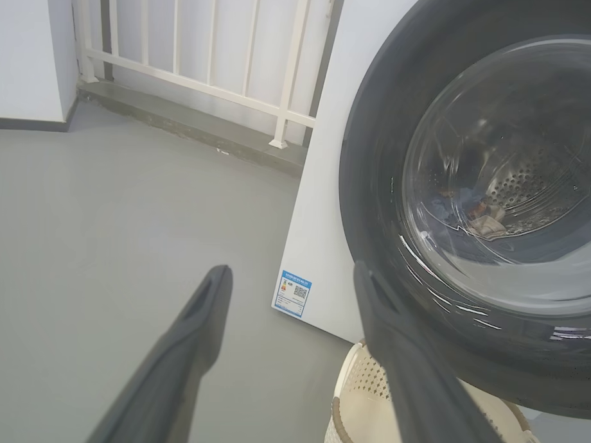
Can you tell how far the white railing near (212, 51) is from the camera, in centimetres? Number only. 116.6
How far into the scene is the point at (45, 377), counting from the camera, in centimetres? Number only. 48.1
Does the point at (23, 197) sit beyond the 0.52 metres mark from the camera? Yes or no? yes
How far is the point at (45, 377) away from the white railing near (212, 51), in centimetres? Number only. 112.2
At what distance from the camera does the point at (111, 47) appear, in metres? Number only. 1.315
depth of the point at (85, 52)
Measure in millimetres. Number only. 1344
